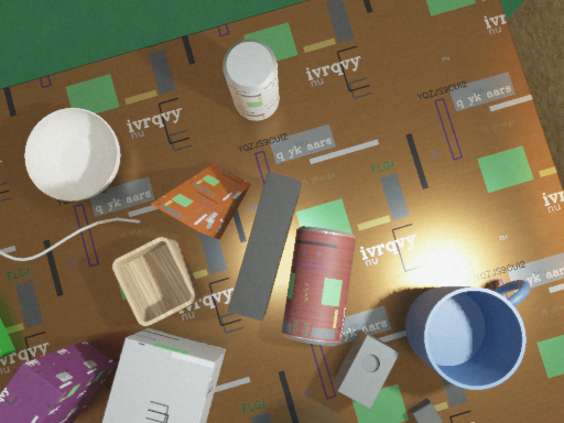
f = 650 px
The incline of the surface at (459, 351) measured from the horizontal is 0 deg.
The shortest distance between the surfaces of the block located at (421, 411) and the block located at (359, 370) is 5.1 centimeters.
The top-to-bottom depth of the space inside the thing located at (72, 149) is 4.3 centimeters.
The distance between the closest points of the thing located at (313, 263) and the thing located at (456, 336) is 7.1 centimeters.
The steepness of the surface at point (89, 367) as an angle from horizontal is 90 deg.
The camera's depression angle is 85 deg.
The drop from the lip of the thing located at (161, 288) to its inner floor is 4.9 centimeters.
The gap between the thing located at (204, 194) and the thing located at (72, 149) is 8.2 centimeters.
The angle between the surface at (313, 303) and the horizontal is 8 deg.
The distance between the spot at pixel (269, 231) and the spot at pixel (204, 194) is 7.9 centimeters.
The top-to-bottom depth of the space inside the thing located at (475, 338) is 11.2 centimeters.
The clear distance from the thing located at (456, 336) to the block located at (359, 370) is 1.9 centimeters.
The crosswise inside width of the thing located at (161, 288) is 6.0 centimeters.
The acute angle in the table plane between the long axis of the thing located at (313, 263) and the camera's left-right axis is 82 deg.
